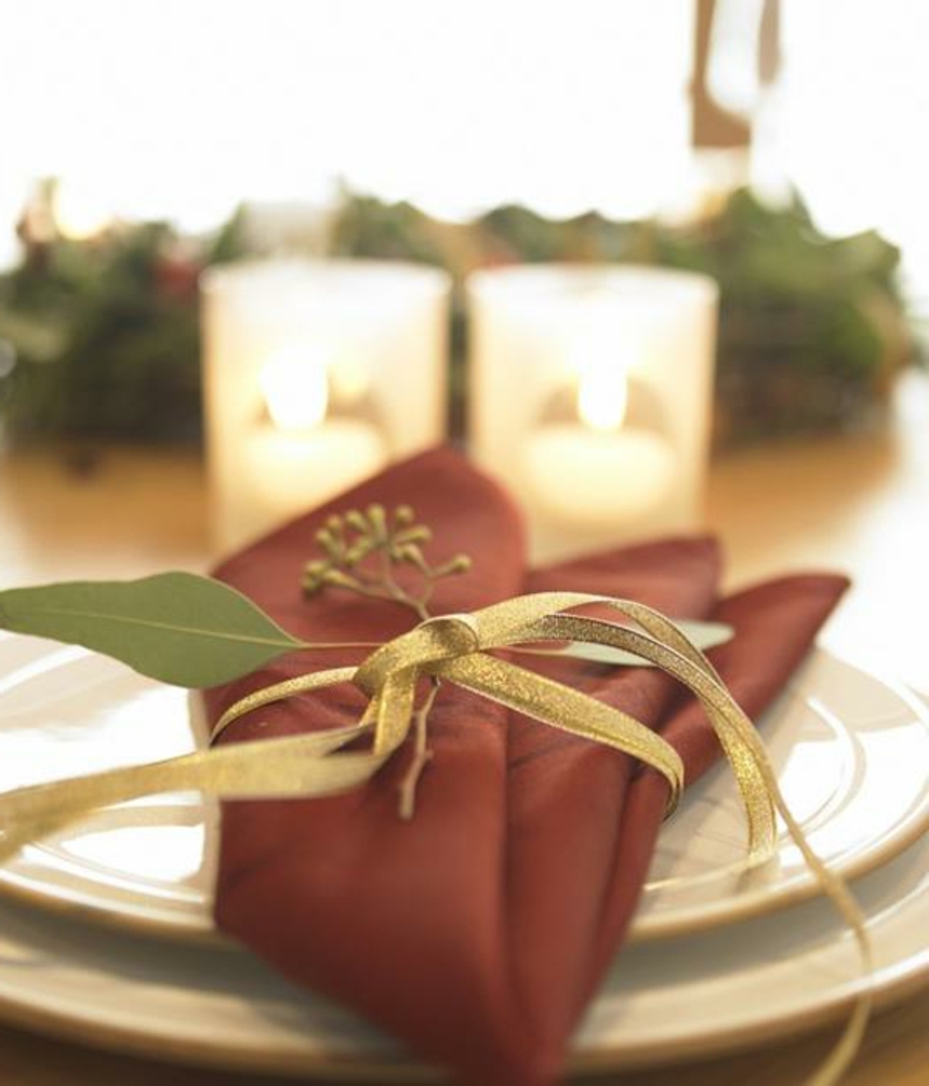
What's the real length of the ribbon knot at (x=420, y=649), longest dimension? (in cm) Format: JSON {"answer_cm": 2.8}
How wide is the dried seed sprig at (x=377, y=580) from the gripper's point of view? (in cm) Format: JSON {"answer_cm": 3.9}
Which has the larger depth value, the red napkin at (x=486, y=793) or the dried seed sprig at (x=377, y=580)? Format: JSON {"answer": "dried seed sprig"}
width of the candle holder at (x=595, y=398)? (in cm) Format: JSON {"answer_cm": 8.6}
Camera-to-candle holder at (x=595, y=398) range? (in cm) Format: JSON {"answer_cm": 93.0}
